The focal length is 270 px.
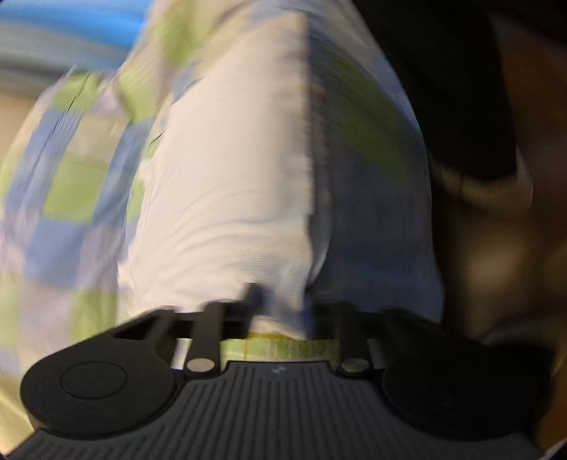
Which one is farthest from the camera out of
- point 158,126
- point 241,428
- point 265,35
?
point 158,126

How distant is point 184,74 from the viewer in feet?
1.547

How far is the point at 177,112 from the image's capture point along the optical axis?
365 millimetres

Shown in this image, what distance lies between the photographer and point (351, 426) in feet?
0.132

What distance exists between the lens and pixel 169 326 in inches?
3.15

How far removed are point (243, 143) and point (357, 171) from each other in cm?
10.0

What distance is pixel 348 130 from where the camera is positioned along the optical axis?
229 millimetres

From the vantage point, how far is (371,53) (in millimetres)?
343

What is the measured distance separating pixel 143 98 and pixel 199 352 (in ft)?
2.466

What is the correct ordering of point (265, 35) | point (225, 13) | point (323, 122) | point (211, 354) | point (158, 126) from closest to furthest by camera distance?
point (211, 354), point (323, 122), point (265, 35), point (225, 13), point (158, 126)

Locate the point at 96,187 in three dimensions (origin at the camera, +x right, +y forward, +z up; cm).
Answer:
(-45.7, 54.6, 9.8)

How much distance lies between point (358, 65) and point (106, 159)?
635 millimetres

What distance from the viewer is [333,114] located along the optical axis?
22.3 cm

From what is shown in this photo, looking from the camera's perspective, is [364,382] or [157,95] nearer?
[364,382]

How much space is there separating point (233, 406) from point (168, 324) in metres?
0.044

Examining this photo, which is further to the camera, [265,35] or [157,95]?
[157,95]

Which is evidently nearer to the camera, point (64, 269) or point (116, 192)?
point (64, 269)

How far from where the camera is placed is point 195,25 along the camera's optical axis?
430mm

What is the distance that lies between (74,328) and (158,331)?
555 mm

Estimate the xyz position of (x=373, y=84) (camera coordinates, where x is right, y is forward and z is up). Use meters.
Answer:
(0.126, 0.298, 0.188)

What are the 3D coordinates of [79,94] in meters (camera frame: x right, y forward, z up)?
(-0.609, 0.559, 0.403)

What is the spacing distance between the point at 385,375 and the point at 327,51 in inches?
12.58

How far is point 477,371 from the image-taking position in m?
0.046
